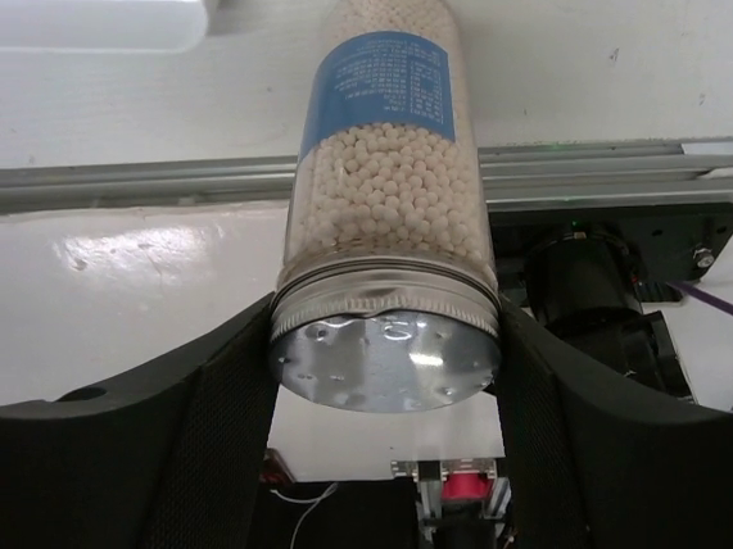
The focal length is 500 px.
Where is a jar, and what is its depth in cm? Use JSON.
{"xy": [389, 209], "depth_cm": 12.5}
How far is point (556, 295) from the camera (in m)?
0.283
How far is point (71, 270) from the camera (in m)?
0.330
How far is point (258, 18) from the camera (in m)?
0.207
